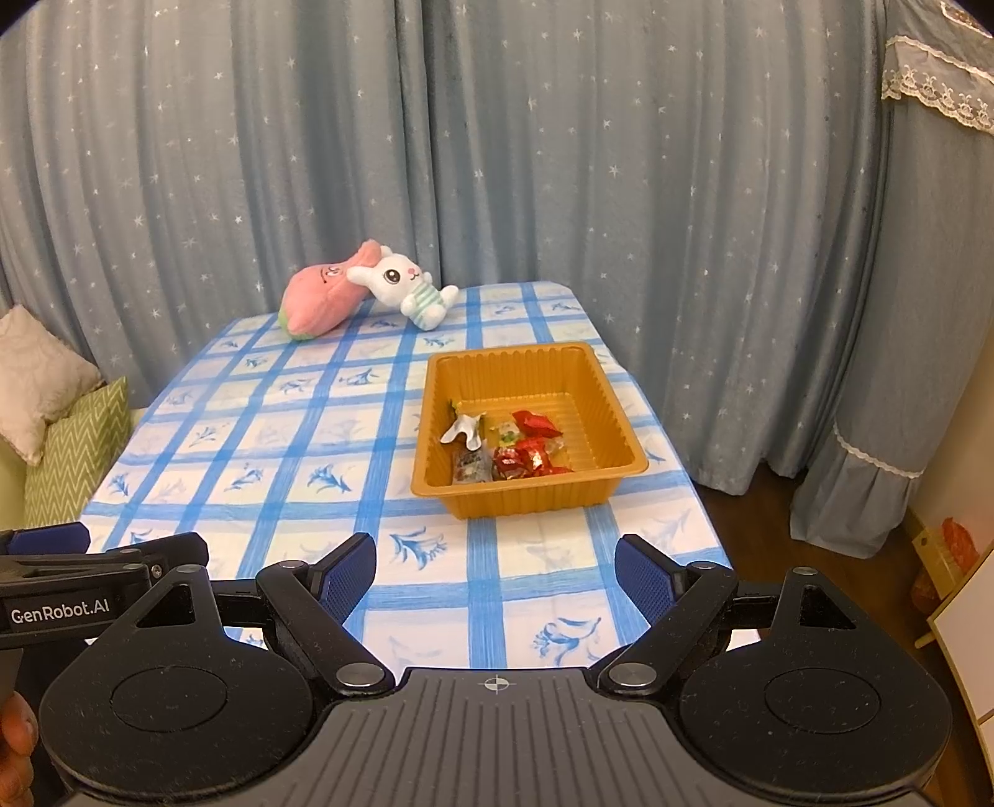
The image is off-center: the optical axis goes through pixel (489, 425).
**Identify the red snack packet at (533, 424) and give its position relative to the camera as x, y, z in millimeters, using the axes x right, y down, z forward.**
(42, -7, 525)

**Can you work out the 3D position of the pink plush relative to the camera? Please use x right, y down, z forward and give the numbers in millimeters.**
(-315, -236, 766)

